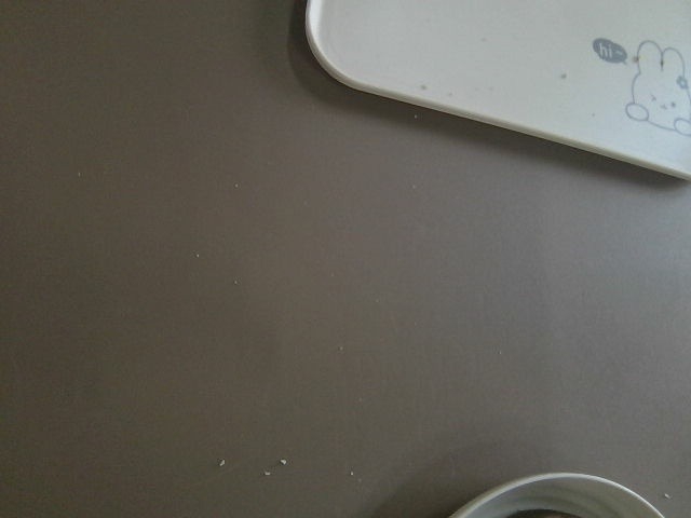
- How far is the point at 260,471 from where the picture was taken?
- 236 millimetres
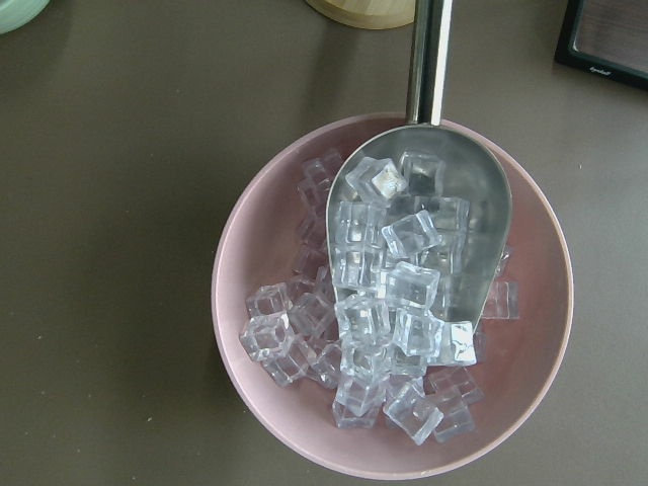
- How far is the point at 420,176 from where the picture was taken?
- 258 millimetres
